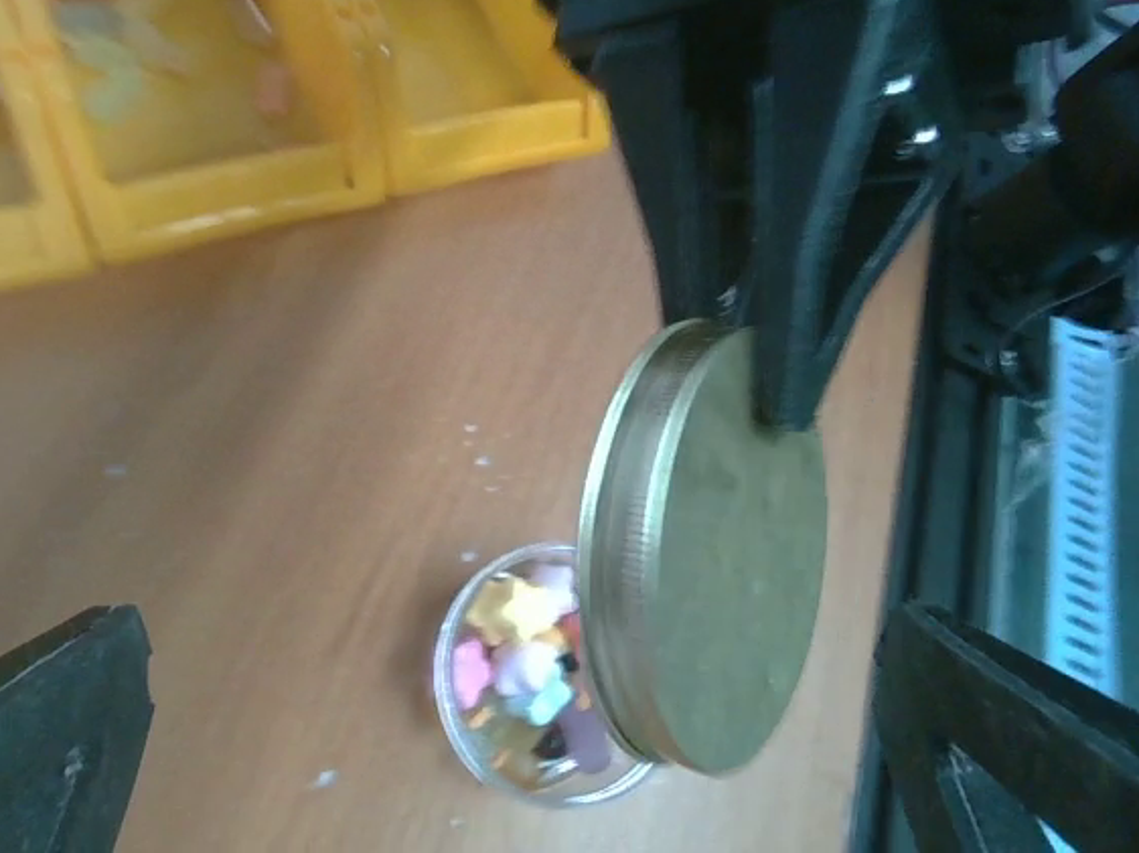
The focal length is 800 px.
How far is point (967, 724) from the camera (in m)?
0.076
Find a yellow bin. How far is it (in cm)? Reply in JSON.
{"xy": [315, 169], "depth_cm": 32.9}
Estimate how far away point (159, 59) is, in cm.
37.8
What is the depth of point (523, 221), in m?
0.398
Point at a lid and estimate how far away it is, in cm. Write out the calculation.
Position in the image: (702, 533)
Edges: (689, 766), (715, 325)
Apparent span = √((715 − 689)² + (766 − 325)²) = 442 px
Real span ≈ 7.4 cm
Distance from the camera = focal length × real span / apparent span = 800 × 7.4 / 442 = 13.4 cm
